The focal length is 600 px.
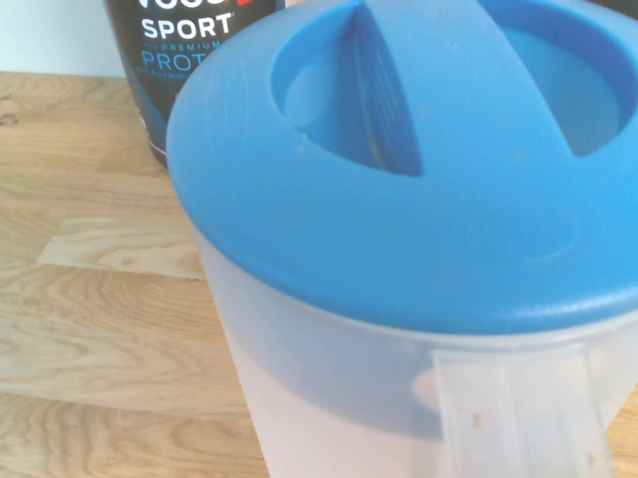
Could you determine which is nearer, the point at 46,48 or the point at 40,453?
the point at 40,453

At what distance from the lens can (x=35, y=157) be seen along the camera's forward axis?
500 millimetres

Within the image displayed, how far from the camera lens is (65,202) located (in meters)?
0.464

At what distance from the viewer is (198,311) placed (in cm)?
39.2

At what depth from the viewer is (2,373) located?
0.365 meters

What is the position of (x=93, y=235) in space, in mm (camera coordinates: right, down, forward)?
(-164, 1, 440)

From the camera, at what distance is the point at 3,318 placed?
39.3cm

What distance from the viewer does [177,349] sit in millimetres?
374

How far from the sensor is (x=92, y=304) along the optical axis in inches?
15.69

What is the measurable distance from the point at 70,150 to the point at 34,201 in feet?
0.196

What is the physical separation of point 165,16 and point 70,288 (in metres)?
0.189

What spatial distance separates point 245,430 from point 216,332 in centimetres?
6.9

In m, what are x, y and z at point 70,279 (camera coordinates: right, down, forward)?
(-0.169, 0.031, 0.413)

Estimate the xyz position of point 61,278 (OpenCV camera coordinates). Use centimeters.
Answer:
(-17.6, 3.0, 41.4)

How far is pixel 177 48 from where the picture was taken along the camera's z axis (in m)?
0.401

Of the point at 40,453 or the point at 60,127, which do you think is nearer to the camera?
the point at 40,453

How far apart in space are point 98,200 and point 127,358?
14.7cm

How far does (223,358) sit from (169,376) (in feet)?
0.107

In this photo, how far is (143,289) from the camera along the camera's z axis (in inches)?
15.97

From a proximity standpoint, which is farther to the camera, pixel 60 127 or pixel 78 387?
pixel 60 127

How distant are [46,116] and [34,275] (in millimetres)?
185
